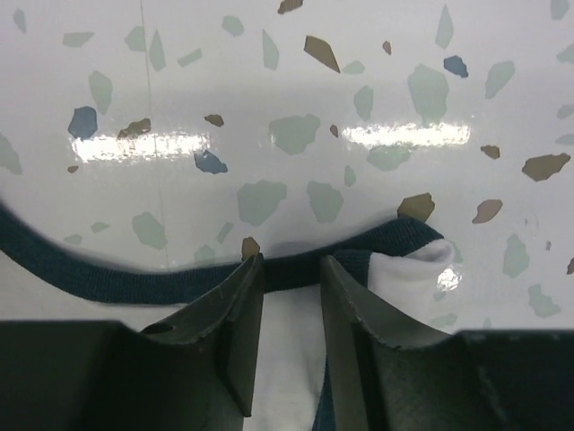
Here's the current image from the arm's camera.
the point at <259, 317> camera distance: 14.2 cm
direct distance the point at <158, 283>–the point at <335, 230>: 8.6 cm
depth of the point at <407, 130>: 14.7 cm
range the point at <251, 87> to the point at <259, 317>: 9.4 cm
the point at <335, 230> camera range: 15.7 cm
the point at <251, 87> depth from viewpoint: 14.5 cm
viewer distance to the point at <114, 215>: 15.9 cm
